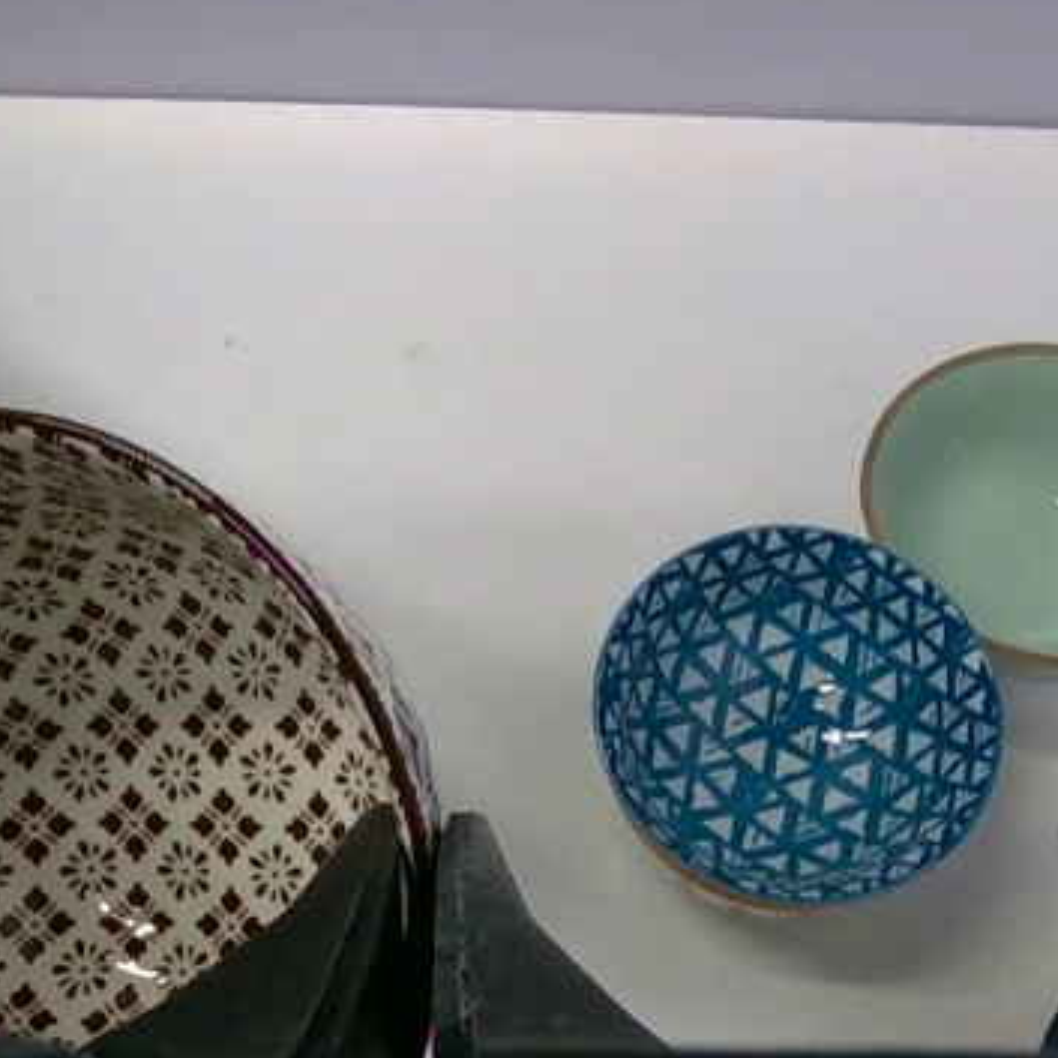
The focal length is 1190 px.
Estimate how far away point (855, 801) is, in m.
0.375
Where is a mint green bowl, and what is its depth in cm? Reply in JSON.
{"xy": [1050, 478], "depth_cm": 40.7}
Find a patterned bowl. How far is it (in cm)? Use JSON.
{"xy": [795, 693], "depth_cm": 39.2}
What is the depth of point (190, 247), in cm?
54.0
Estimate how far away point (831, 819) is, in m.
0.375
